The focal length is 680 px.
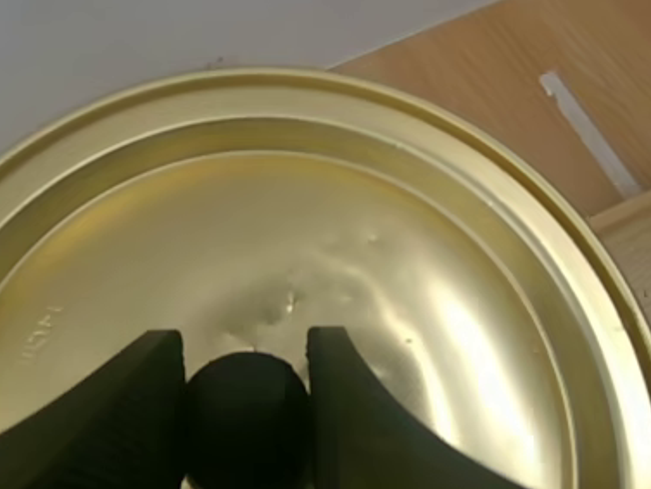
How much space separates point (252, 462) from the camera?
0.116 m

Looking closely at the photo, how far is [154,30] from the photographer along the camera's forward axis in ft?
0.983

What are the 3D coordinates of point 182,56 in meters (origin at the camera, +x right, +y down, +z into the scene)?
(-0.070, -0.092, 0.324)

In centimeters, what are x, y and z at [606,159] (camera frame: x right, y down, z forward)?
(15.9, -4.8, 37.6)

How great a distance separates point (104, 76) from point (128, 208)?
0.166m

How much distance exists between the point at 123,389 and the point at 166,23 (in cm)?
23.9

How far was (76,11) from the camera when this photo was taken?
0.880ft

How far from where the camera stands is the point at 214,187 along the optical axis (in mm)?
172

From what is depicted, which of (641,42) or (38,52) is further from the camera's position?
(641,42)

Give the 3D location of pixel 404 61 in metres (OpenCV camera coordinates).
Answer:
(0.048, -0.110, 0.399)

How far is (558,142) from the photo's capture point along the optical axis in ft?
1.247

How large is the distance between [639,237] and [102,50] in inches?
11.09

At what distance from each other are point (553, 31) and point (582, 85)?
0.133 ft

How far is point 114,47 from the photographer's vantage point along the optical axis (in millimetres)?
297

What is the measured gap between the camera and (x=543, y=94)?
39.2 cm

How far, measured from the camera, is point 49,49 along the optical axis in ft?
0.918

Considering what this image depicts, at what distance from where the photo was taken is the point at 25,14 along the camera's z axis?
0.258 m

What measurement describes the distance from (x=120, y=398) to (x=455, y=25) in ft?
1.202

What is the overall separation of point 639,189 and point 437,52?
0.140 meters
